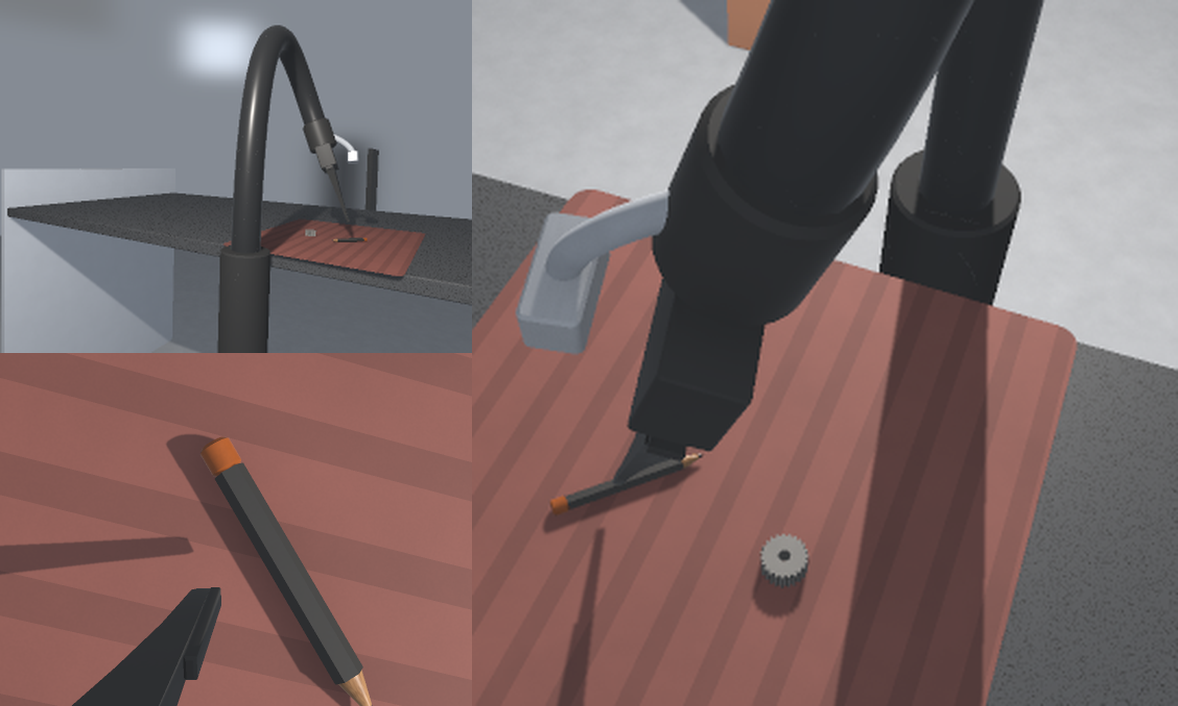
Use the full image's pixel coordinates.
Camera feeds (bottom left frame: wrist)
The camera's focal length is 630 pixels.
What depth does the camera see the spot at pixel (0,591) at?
~6.9 in.

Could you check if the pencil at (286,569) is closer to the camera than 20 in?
Yep.

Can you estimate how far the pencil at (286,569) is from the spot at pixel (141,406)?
~2.4 in.

